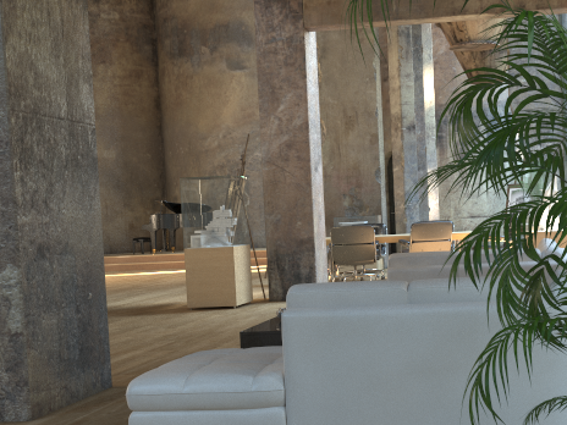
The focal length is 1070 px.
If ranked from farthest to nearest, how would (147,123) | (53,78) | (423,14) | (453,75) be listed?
1. (147,123)
2. (453,75)
3. (423,14)
4. (53,78)

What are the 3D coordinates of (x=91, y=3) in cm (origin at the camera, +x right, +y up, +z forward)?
(-489, 533, 2860)

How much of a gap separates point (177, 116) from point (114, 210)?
117 inches

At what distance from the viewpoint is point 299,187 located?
523 inches

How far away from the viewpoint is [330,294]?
4521 millimetres

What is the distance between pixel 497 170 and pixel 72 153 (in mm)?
3721

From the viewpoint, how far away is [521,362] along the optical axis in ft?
13.9

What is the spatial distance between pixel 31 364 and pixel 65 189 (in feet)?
3.59

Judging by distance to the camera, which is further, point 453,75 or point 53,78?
point 453,75

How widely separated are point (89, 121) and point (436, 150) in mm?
20161

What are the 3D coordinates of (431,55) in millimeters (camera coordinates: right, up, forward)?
(3279, 3446, 23779)

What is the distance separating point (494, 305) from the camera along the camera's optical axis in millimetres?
4263

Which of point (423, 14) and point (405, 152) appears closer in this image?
point (423, 14)

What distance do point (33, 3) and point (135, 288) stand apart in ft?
38.9

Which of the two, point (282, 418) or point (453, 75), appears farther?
point (453, 75)

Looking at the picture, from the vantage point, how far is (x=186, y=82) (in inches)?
1102

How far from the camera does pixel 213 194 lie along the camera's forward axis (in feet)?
135

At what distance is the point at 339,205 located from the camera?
20222 millimetres

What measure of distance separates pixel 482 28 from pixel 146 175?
553 inches

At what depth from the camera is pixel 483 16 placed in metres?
12.9

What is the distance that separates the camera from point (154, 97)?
97.0 ft

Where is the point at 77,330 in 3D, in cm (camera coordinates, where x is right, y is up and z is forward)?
(-120, -70, 638)

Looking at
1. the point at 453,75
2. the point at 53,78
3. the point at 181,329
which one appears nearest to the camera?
the point at 53,78
